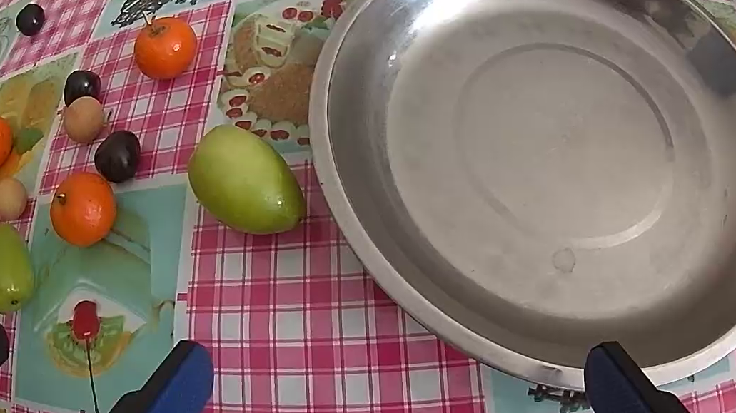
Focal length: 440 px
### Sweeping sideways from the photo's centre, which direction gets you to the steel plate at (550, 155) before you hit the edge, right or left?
right

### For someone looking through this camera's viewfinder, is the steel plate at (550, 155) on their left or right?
right

